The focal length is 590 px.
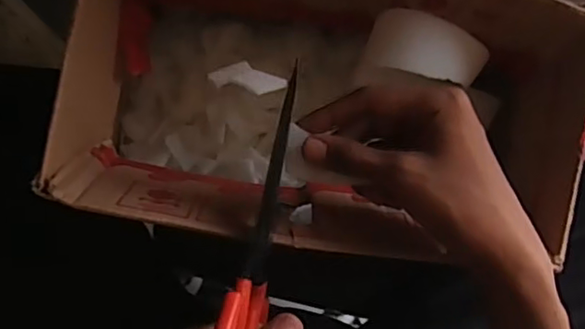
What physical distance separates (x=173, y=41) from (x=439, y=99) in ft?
0.831

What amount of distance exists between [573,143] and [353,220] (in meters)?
0.148

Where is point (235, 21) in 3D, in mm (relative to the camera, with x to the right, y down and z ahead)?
(-44, -111, 469)

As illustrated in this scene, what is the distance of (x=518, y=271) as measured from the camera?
11.23 inches

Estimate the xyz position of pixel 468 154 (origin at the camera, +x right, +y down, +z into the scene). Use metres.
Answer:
(0.090, -0.005, 0.297)

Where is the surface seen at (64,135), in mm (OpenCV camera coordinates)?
(-128, -16, 342)

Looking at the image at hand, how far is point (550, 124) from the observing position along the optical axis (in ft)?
1.282

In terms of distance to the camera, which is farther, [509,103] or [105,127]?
[509,103]

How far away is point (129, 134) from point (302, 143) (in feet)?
0.648

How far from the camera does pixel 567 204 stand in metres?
0.351

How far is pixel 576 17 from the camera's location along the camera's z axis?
0.367 meters

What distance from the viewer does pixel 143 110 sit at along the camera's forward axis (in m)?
0.494

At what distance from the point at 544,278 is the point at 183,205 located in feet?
0.665

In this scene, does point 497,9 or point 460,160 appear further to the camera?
point 497,9

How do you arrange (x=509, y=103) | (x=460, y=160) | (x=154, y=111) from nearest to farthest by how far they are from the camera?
1. (x=460, y=160)
2. (x=509, y=103)
3. (x=154, y=111)

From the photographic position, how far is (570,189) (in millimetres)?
353

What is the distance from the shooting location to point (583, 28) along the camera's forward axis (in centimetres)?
36.6

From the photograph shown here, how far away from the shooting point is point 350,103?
0.328 metres

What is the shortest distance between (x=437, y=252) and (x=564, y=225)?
0.282 feet

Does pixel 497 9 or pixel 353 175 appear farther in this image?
pixel 497 9

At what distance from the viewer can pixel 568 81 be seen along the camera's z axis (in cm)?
38.0

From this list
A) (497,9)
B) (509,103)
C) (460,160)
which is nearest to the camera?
(460,160)

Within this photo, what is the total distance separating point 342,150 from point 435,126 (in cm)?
5.1
